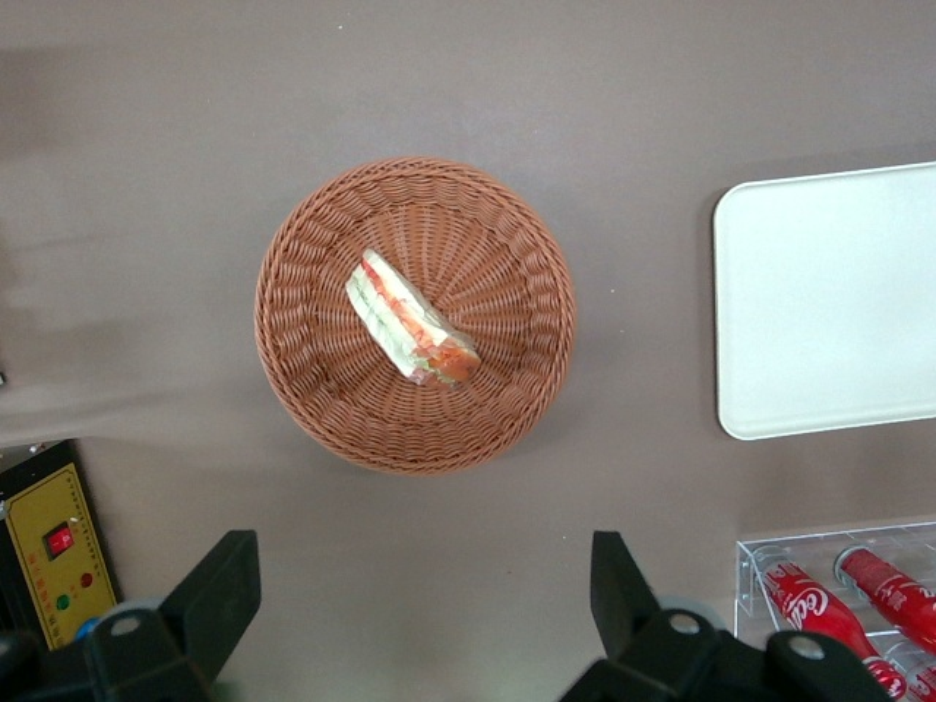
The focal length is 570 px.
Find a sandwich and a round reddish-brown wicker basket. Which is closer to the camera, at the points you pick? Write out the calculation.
Sandwich: pixel (410, 322), depth ~ 46.8 cm
Round reddish-brown wicker basket: pixel (316, 394), depth ~ 55.6 cm
Depths: 46.8 < 55.6
Closer to the camera: sandwich
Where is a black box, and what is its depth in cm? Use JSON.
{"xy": [57, 550], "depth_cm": 53.5}
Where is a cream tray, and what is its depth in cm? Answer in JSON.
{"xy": [828, 300], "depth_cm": 58.3}
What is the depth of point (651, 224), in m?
0.564
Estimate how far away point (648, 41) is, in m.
0.530
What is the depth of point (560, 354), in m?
0.528
